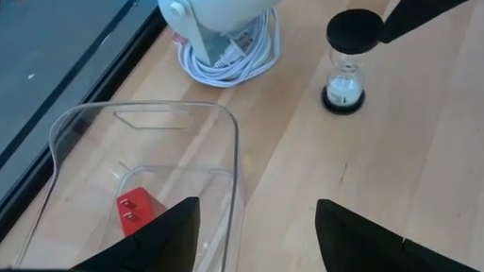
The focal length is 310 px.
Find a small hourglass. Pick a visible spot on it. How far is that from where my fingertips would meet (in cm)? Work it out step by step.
Where the fingertips would meet: pixel (256, 211), depth ≈ 11.0 cm
Small hourglass: pixel (354, 27), depth ≈ 26.1 cm
Ahead = object depth - fingertip depth = 26.1 - 11.0 = 15.1 cm
Right of the fingertips ≈ 9.8 cm
Down from the fingertips ≈ -13.1 cm
Straight-line distance = sqrt(ahead^2 + right^2 + down^2) = sqrt(15.1^2 + 9.8^2 + (-13.1)^2) = 22.3 cm
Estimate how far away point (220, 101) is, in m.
0.377
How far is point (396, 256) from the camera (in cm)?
6.5
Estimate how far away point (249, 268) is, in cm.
28.2
